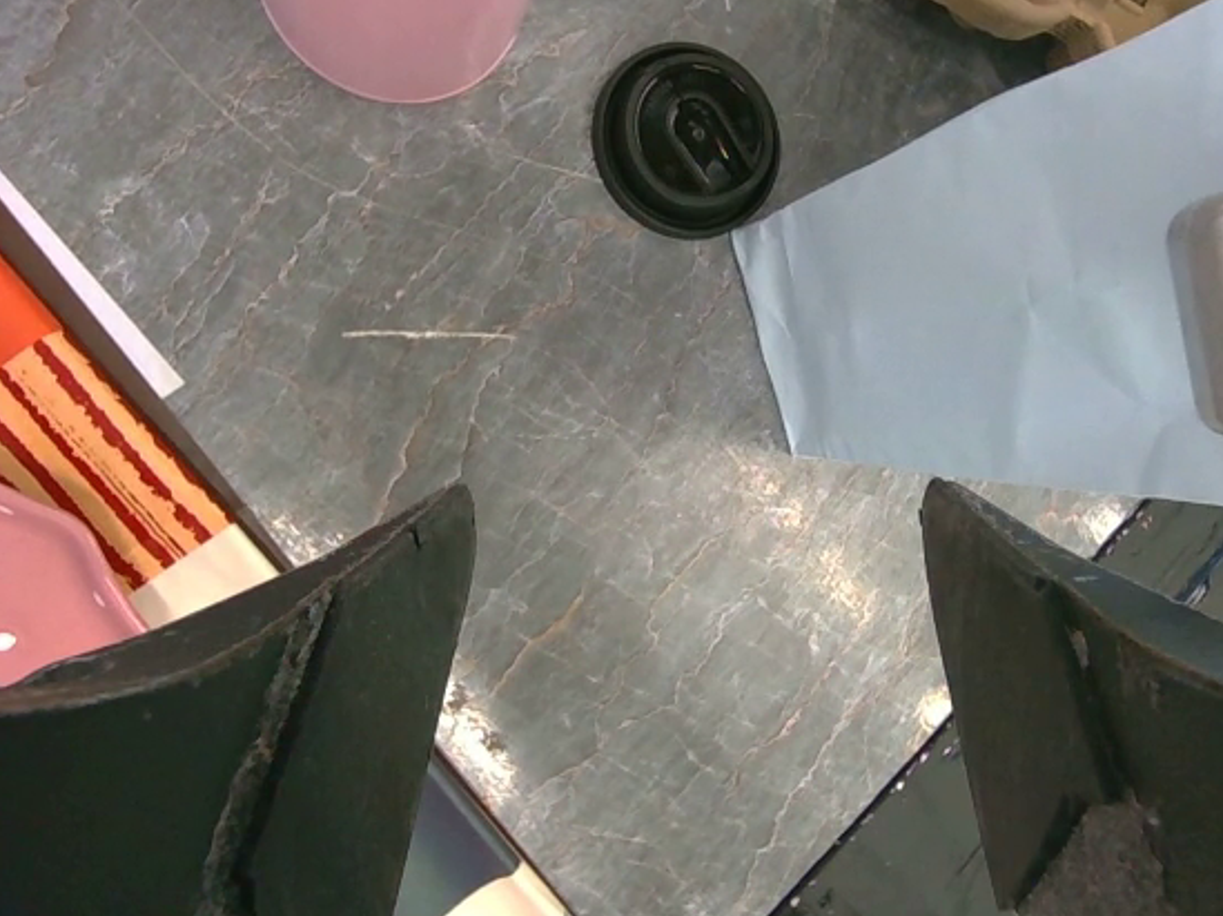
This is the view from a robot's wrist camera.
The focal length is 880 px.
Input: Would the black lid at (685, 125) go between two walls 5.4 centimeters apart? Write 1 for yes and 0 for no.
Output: 0
